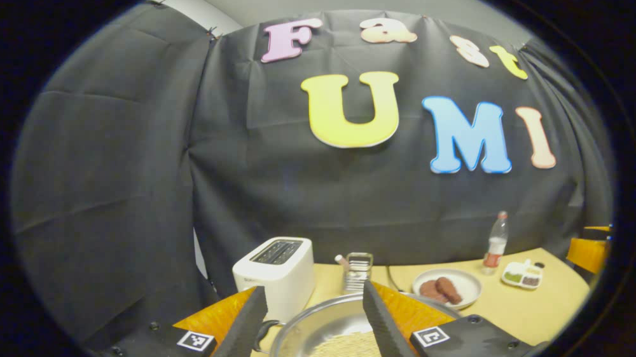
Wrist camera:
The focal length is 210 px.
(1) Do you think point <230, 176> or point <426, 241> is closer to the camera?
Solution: Point <426, 241> is closest.
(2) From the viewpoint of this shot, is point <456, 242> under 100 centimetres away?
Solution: yes
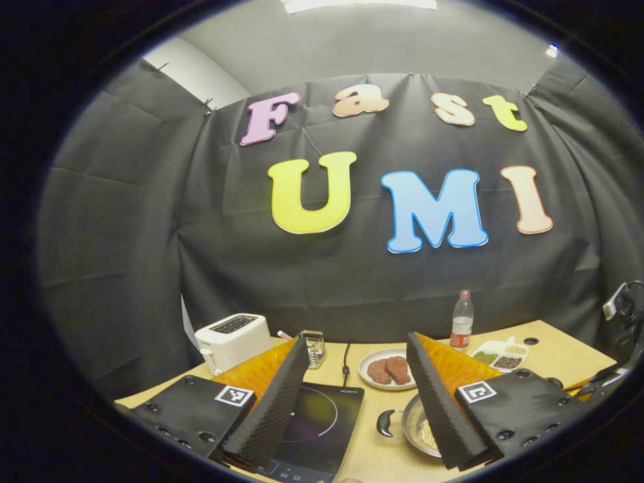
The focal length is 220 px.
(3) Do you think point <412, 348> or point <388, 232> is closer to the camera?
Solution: Point <412, 348> is closest.
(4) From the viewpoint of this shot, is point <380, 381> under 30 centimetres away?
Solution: no
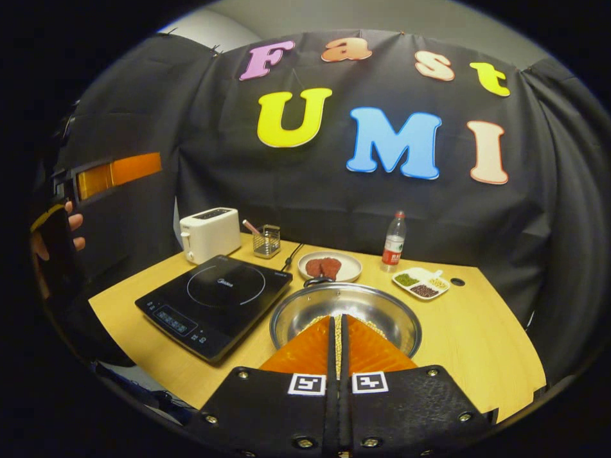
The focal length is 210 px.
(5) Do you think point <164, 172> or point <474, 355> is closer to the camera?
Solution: Point <474, 355> is closest.
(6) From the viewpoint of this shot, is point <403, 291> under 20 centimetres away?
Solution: no
